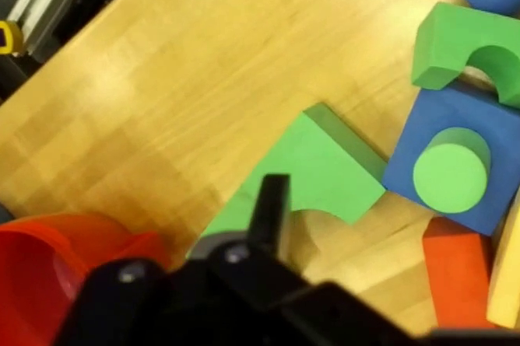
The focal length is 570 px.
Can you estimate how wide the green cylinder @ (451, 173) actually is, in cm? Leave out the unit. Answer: 3.9
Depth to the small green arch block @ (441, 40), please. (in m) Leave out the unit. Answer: 0.303
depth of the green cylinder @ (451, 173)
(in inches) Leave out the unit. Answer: 11.8
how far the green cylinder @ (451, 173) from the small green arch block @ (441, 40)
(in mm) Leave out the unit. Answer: 71
